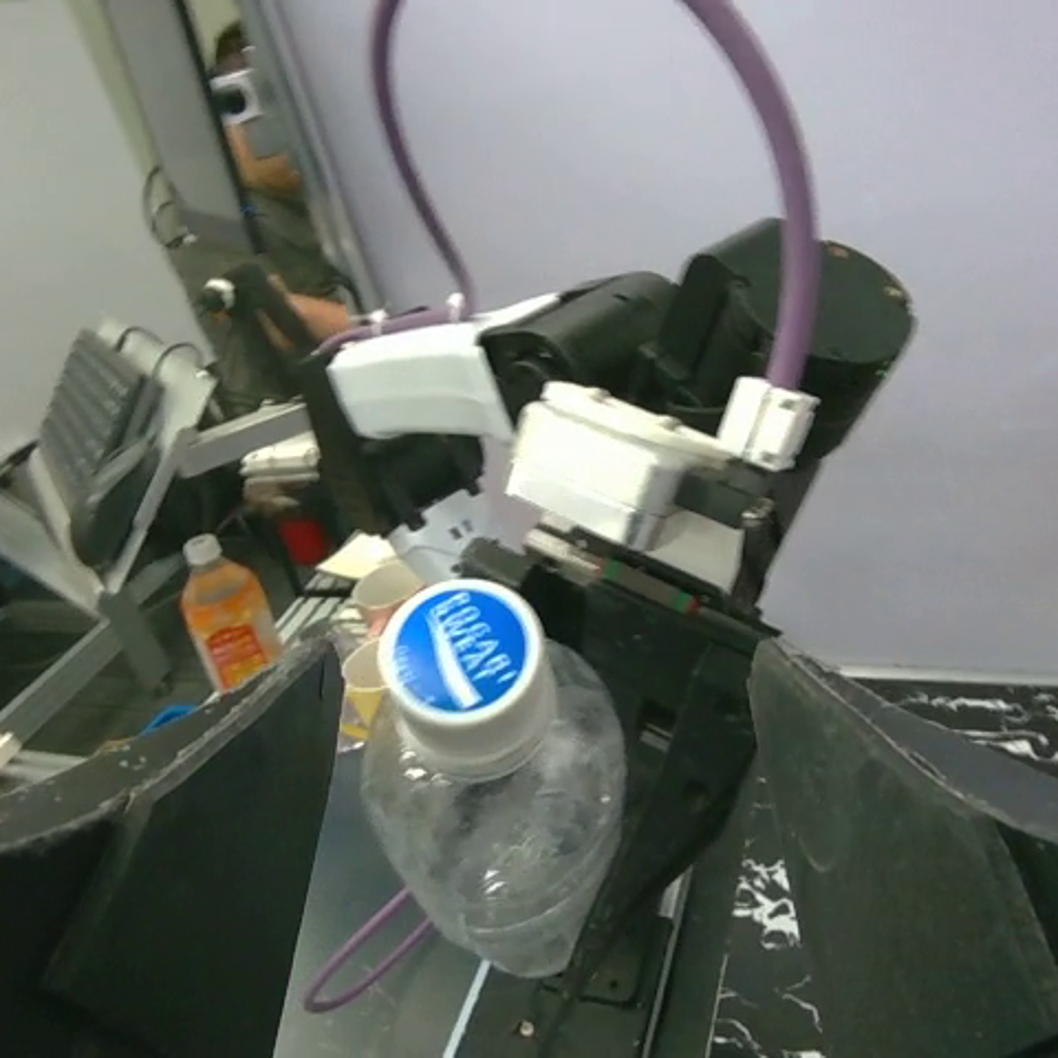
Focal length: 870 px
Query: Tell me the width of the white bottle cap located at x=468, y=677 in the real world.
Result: about 2.8cm
